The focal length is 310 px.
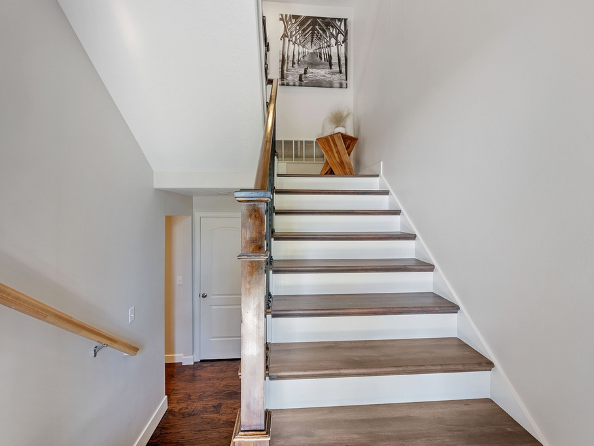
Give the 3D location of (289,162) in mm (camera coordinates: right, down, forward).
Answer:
(-99, -808, 4173)

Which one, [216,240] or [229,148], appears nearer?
[229,148]

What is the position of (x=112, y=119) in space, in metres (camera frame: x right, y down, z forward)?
(-1.26, -0.71, 2.14)

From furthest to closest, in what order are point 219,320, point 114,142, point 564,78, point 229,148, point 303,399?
1. point 219,320
2. point 229,148
3. point 114,142
4. point 303,399
5. point 564,78

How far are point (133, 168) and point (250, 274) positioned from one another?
188 centimetres

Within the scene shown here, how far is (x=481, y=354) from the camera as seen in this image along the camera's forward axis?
1.40 metres

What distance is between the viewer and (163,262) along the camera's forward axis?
3.20 meters

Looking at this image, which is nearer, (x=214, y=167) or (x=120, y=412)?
(x=120, y=412)

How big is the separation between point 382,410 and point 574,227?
0.97 meters

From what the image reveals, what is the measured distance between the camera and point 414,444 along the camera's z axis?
1085mm

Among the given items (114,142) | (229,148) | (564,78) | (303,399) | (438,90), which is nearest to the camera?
(564,78)

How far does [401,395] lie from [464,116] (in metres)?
1.34

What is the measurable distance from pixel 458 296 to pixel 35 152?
2.21m

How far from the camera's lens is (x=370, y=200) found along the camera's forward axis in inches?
103

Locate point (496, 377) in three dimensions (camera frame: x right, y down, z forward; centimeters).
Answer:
(84, 65, 131)

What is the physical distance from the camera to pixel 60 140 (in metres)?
1.65

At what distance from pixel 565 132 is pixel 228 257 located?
3.93 metres

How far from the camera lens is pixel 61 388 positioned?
1.62 metres

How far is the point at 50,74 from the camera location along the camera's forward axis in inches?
62.3

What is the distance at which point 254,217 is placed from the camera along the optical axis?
3.51 ft

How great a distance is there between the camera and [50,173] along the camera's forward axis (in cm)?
158

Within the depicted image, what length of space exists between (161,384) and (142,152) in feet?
7.31

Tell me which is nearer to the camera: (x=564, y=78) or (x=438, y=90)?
(x=564, y=78)
